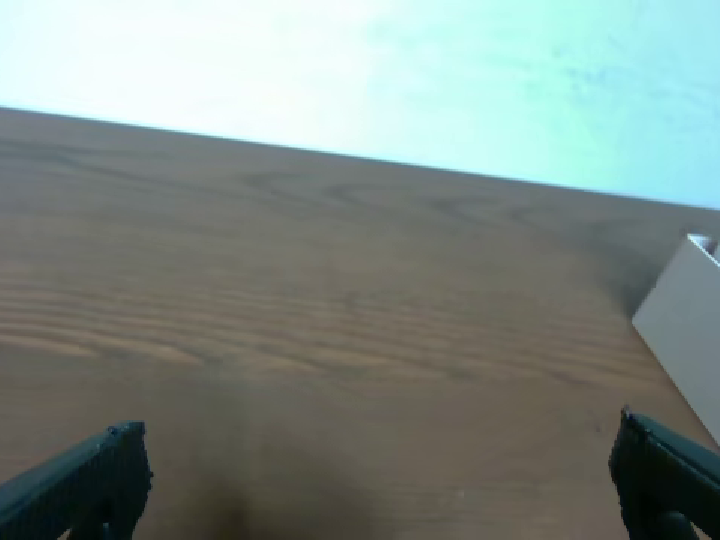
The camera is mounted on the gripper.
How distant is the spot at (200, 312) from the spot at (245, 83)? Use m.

0.303

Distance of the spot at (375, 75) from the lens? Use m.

0.534

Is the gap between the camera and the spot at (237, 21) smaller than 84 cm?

Yes

